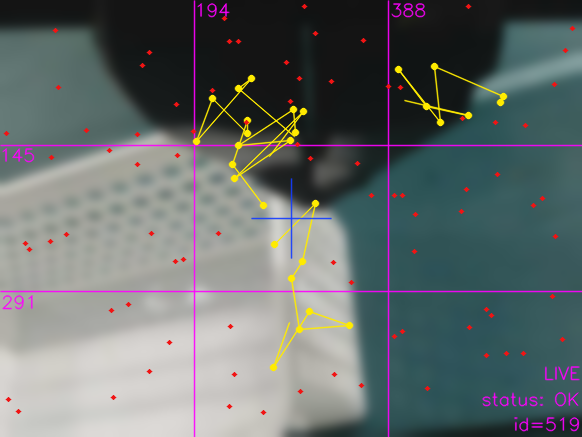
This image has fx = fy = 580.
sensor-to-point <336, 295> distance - 11.5 inches
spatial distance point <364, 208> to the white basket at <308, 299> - 4.3 inches
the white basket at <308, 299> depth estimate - 9.6 inches
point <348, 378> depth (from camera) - 11.1 inches
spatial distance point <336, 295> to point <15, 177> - 13.1 inches
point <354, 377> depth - 11.5 inches
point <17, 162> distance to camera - 19.3 inches
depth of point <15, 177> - 19.2 inches
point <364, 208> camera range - 13.4 inches
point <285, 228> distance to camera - 8.9 inches
